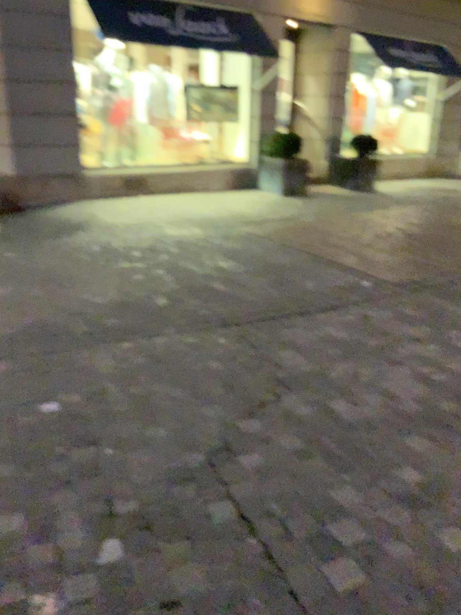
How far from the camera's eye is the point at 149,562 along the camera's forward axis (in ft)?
5.18

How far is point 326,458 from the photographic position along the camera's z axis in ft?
6.83

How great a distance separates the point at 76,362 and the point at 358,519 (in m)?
1.70

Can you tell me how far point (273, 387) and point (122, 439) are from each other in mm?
838

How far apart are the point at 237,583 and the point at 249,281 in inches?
116

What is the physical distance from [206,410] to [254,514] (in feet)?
2.24

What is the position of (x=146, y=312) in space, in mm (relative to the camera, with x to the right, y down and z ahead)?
(-568, 79, 3553)

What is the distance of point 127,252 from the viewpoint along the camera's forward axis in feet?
16.1

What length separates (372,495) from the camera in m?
1.88

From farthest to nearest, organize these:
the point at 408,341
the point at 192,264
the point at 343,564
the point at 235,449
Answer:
the point at 192,264 > the point at 408,341 > the point at 235,449 > the point at 343,564

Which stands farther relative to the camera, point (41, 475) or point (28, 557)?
point (41, 475)

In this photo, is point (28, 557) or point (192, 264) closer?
point (28, 557)

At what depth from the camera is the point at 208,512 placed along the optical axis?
1.79 metres

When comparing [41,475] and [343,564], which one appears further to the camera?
[41,475]

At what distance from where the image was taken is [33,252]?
15.7 feet

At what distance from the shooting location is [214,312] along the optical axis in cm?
361

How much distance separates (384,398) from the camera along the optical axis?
8.39 feet

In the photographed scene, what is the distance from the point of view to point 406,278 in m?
4.51

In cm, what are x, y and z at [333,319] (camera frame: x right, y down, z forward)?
(72, 13, 356)

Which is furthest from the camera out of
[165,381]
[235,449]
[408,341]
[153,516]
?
[408,341]

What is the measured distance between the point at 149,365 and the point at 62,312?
3.26ft

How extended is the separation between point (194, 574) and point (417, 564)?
0.68 m

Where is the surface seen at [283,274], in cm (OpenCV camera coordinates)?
(47, -23, 451)
